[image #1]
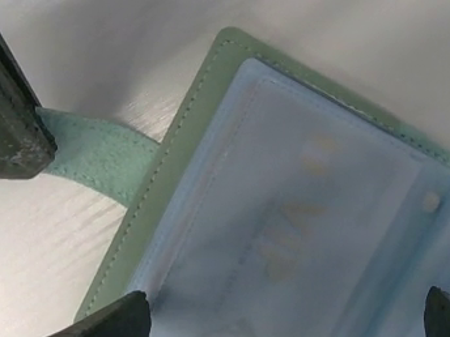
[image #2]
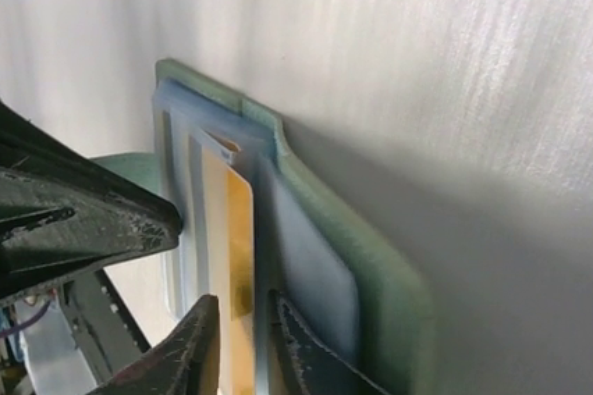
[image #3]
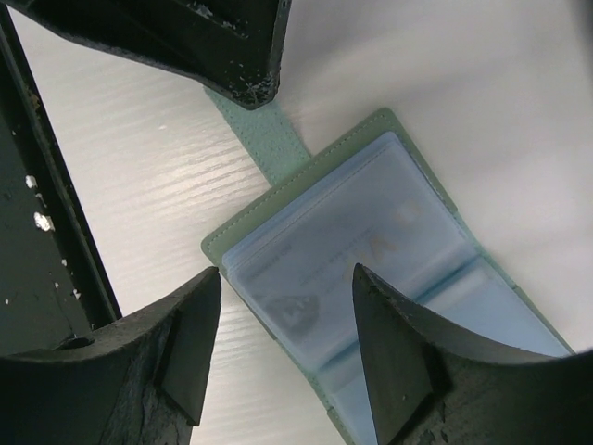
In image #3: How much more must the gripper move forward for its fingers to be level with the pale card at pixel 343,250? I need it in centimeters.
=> 1.4 centimeters
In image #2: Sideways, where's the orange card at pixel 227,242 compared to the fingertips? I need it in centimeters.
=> left by 0.5 centimeters
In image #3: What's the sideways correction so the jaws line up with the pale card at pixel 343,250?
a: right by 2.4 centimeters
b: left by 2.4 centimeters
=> a
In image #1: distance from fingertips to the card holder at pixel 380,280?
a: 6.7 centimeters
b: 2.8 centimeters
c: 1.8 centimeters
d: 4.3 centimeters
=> b
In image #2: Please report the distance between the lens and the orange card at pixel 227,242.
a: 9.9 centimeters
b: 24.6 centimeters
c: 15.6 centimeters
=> c
